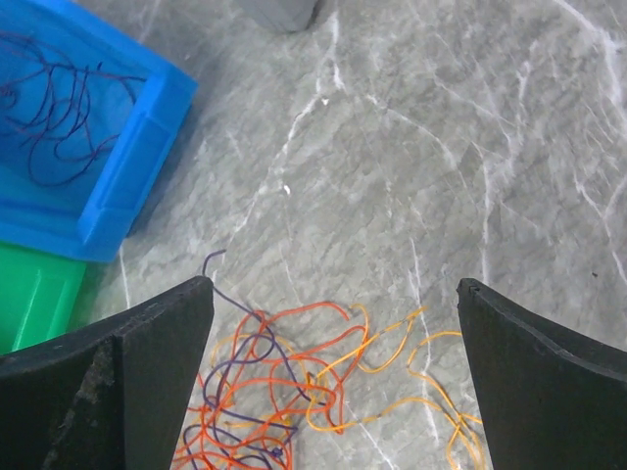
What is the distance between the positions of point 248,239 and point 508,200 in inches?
7.38

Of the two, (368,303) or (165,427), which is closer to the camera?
(165,427)

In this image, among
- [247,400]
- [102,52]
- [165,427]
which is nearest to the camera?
[165,427]

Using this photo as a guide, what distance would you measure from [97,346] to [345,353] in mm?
222

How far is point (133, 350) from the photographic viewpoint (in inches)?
3.90

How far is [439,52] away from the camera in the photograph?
0.29 m

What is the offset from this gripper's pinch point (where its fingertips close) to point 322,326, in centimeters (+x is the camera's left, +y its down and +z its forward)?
(0.0, 4.6, 14.9)

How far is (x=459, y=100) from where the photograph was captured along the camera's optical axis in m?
0.28

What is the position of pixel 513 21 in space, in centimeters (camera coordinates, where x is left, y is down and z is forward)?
(-13.7, -14.7, 27.8)

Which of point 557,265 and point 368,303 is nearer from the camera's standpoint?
point 557,265

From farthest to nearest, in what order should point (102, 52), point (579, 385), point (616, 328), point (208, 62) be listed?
point (208, 62) → point (102, 52) → point (616, 328) → point (579, 385)

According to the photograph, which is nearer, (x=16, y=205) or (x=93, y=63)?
(x=16, y=205)

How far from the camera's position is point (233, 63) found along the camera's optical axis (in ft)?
1.15

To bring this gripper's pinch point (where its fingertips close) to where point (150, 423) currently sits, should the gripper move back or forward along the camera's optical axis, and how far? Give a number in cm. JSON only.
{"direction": "back", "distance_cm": 4.2}

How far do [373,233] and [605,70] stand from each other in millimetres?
183

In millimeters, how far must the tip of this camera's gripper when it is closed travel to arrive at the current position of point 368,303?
147

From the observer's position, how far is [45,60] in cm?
40.5

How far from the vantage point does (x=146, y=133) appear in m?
0.31

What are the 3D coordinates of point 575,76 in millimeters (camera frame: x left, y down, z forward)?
(-170, -103, 261)

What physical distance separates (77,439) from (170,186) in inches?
11.64

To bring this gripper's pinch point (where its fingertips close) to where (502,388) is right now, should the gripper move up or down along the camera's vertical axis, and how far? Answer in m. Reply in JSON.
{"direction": "down", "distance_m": 0.020}

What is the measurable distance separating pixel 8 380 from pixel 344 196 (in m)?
0.25

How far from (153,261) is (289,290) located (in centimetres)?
12.1

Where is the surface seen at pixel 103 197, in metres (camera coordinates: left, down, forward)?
(0.146, -0.026, 0.308)

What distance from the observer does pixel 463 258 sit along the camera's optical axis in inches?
10.70

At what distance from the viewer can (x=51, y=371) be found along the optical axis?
74 mm

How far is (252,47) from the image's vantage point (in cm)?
34.7
